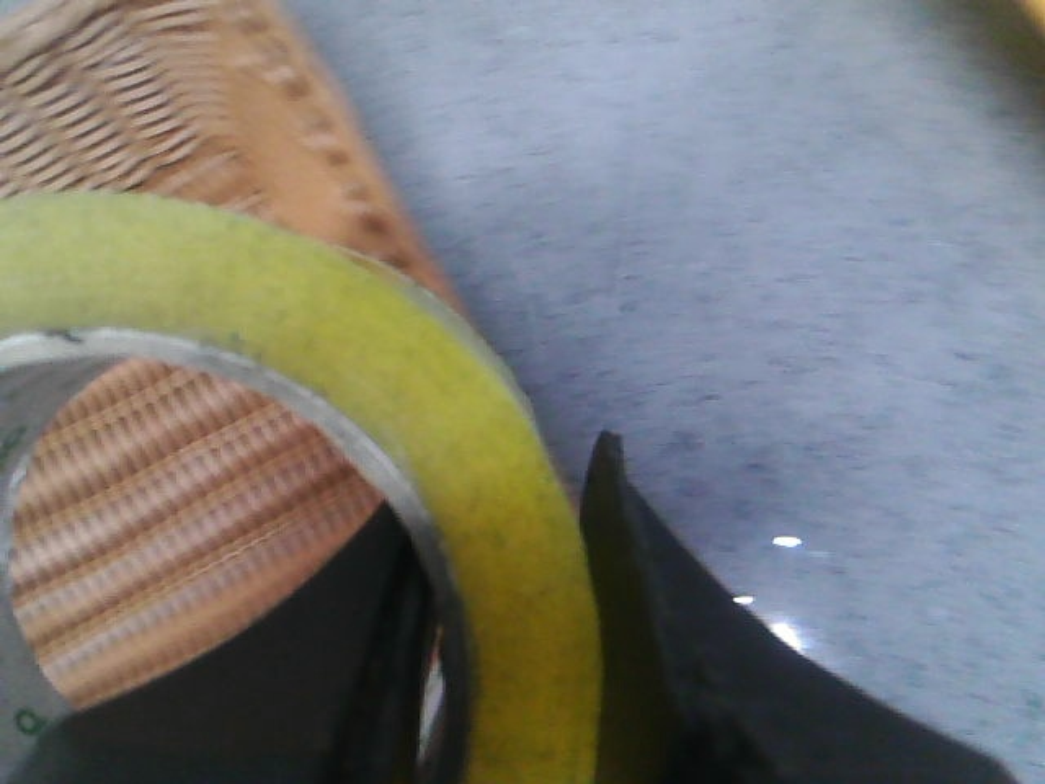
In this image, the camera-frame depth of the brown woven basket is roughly 27.1 cm.
